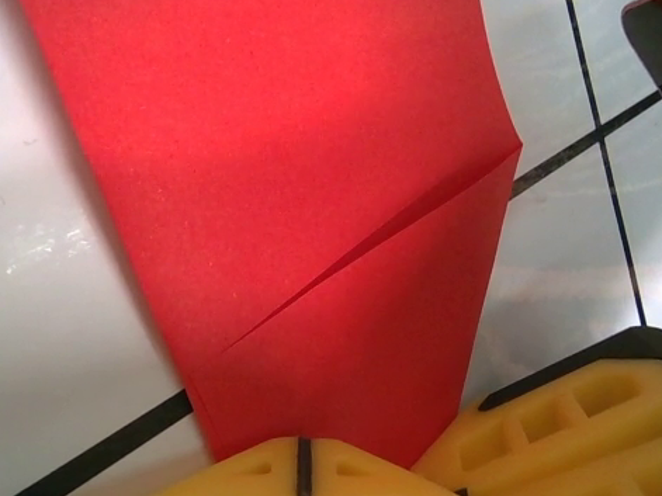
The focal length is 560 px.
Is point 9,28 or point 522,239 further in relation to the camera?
point 522,239

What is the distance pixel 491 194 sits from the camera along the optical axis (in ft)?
0.442

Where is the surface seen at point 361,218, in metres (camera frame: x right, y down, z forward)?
(0.006, -0.006, 0.108)

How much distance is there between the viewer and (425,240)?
119 mm

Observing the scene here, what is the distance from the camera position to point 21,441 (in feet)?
0.225

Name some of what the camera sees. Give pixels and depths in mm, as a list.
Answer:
- paper (298, 179): 99 mm

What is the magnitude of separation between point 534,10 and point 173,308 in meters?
0.127

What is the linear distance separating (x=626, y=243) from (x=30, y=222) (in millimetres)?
173

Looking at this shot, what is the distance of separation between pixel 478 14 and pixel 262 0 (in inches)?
2.46

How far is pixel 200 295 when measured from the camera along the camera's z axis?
0.280 ft

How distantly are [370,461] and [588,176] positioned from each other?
4.81 inches

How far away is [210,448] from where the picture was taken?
86 millimetres

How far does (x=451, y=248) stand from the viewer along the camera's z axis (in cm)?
12.5

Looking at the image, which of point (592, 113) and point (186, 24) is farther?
point (592, 113)

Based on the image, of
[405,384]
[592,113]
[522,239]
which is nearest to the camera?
[405,384]

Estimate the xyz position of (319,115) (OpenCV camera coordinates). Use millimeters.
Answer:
(-2, -24, 102)

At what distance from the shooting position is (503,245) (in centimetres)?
13.9

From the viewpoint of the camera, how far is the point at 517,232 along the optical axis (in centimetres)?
14.2
